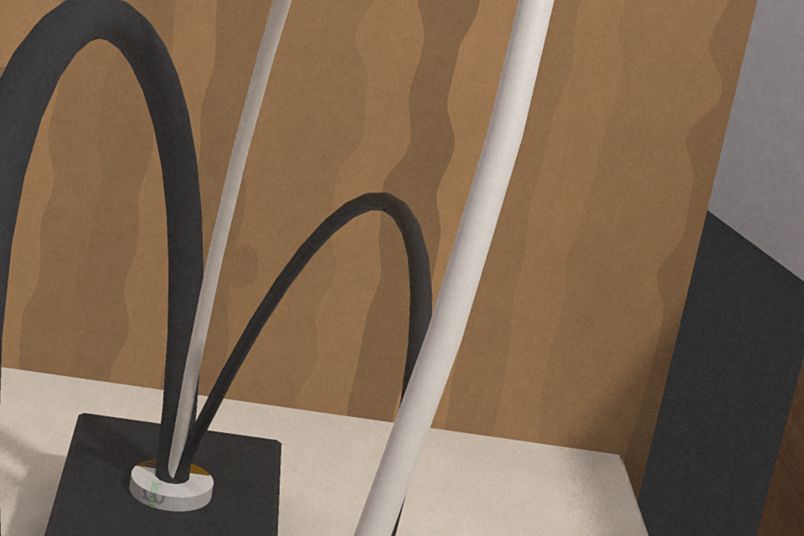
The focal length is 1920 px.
Operator: Does point (141, 488) lie beyond 100 centimetres of the camera?
Robot: No
Operator: Does point (774, 230) lie beyond 200 centimetres of the camera?
Robot: Yes
Operator: Does point (28, 509) lie beyond 200 centimetres of the camera?
Robot: No
Operator: Does point (286, 458) lie beyond 100 centimetres of the camera?
Robot: No
Operator: Does point (420, 417) lie beyond 10 centimetres of the camera?
Robot: Yes
Operator: Does point (197, 198) lie beyond 80 centimetres of the camera?
Robot: No
Operator: Find out if point (321, 399) is farther than 40 centimetres from the camera
Robot: Yes
Operator: Distance between point (321, 399) and point (28, 509) please
Answer in cm. Don't use digits.
Robot: Fifteen centimetres
